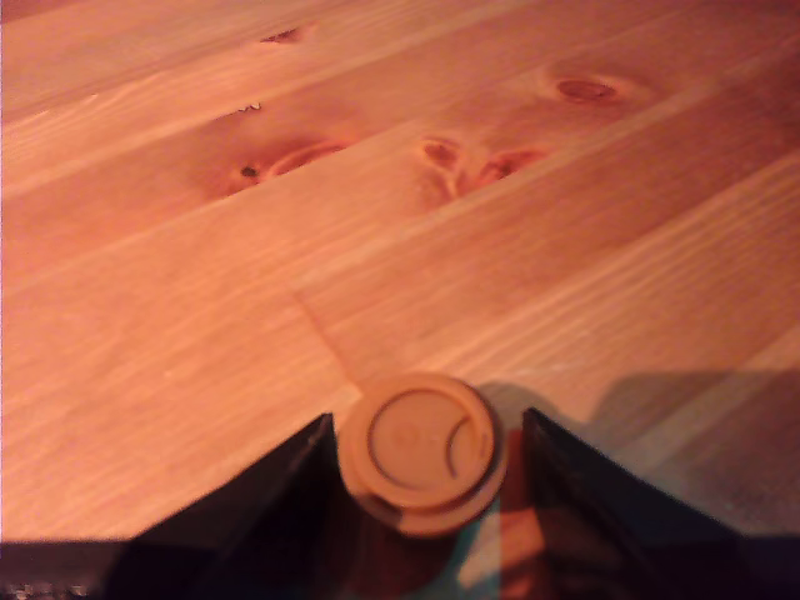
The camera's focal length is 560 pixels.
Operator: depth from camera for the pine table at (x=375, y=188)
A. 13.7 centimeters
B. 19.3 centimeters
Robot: B.
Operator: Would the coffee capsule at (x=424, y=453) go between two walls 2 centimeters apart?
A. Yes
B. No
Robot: B.
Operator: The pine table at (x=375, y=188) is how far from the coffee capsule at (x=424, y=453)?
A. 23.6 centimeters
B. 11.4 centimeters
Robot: B.
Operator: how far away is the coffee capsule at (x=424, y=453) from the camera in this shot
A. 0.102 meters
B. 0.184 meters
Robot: A.
